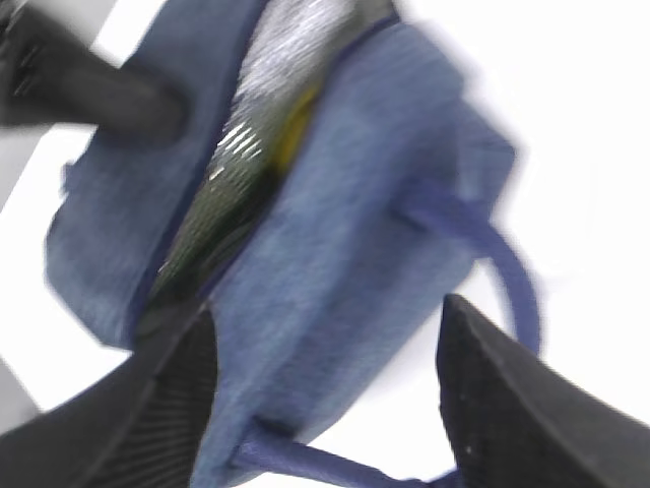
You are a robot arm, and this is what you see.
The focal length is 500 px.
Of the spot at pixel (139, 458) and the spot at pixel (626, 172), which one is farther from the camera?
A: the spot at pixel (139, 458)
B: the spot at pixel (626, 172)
B: the spot at pixel (626, 172)

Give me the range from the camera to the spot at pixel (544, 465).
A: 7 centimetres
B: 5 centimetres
A: 7 centimetres

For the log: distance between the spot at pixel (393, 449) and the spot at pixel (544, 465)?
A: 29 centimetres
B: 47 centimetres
A: 29 centimetres

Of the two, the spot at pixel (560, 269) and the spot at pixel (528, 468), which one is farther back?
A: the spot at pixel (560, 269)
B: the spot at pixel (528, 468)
A: the spot at pixel (560, 269)

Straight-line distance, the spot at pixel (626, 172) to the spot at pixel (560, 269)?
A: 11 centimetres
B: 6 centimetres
B: 6 centimetres

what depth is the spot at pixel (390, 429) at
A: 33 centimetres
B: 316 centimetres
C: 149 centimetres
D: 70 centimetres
A: 33 centimetres

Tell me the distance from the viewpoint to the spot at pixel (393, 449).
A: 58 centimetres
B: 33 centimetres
B: 33 centimetres

